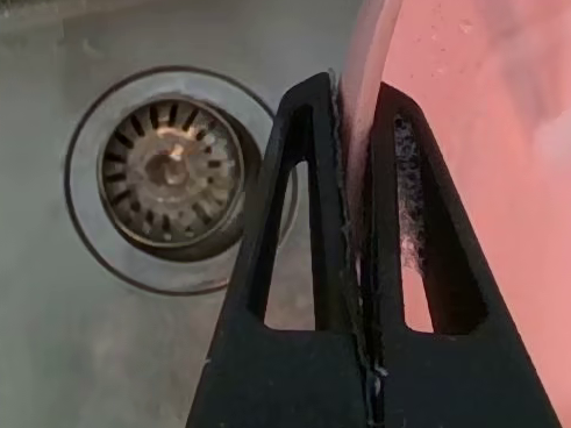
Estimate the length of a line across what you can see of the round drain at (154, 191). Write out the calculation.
Real size ≈ 10.8 cm
Edge pixels: (130, 282), (188, 69)
Apparent size = √((188 − 130)² + (282 − 69)²) = 221 px
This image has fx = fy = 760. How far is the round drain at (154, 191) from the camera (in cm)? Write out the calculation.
Depth = focal length × real size ÷ apparent size = 760 × 10.8 ÷ 221 = 37.1 cm
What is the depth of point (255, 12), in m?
0.397
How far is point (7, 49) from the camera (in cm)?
36.1
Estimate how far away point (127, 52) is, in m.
0.375
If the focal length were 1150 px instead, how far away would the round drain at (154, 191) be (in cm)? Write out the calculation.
Depth = focal length × real size ÷ apparent size = 1150 × 10.8 ÷ 221 = 56.2 cm
